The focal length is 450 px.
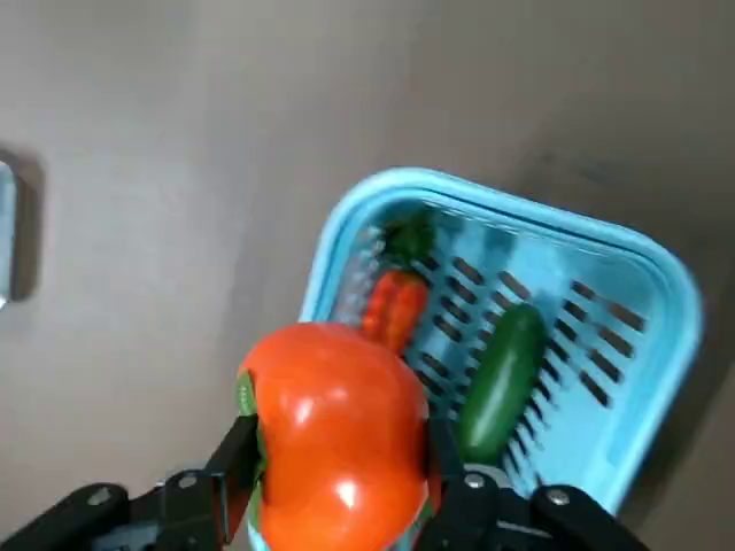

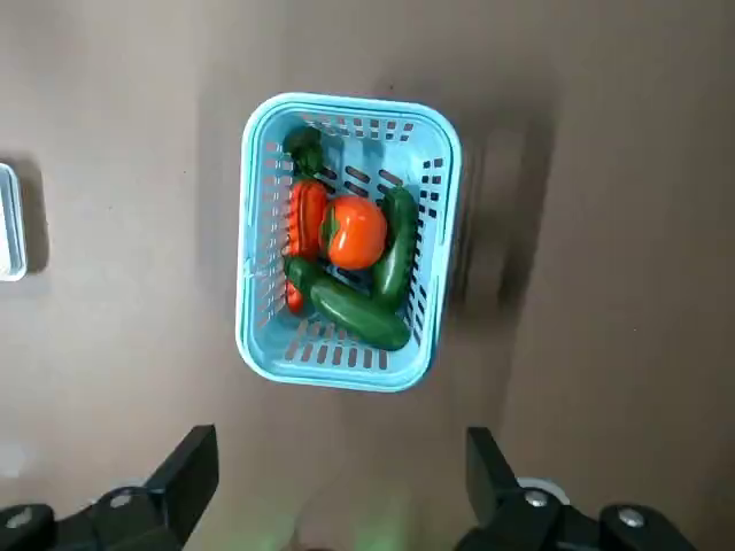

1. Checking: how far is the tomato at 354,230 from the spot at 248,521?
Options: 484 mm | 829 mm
484 mm
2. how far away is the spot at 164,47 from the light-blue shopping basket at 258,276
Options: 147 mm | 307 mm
307 mm
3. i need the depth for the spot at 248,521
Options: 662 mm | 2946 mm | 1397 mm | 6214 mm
662 mm
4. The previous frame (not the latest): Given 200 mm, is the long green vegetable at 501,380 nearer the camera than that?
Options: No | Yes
No
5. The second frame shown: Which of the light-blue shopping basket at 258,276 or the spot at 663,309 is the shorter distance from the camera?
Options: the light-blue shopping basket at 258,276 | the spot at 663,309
the light-blue shopping basket at 258,276
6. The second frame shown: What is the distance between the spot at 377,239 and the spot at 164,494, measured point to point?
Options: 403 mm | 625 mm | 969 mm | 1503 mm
403 mm
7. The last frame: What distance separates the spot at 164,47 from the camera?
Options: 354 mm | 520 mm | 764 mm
520 mm
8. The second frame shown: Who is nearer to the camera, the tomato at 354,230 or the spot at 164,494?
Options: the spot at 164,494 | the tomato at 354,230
the spot at 164,494
